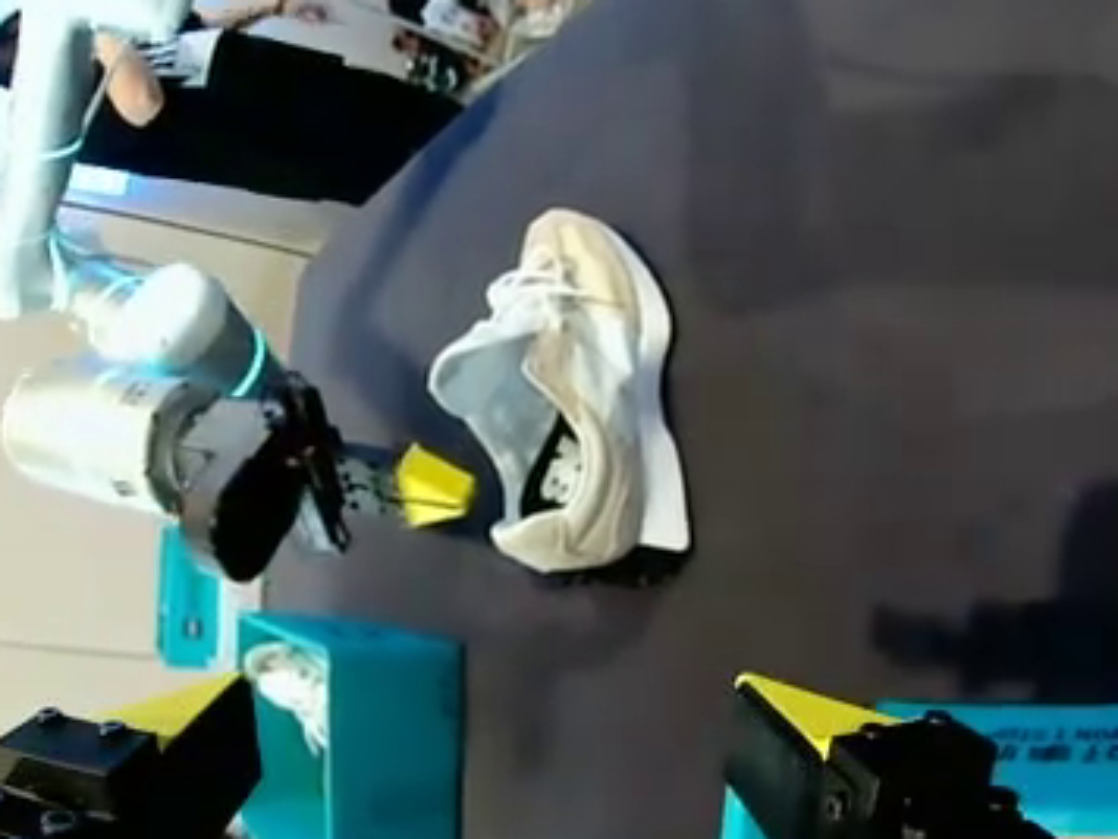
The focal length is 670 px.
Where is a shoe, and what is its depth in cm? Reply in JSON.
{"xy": [563, 391], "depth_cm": 40.2}
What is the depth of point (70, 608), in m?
2.030
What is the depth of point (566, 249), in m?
0.472
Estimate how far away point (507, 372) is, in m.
0.432
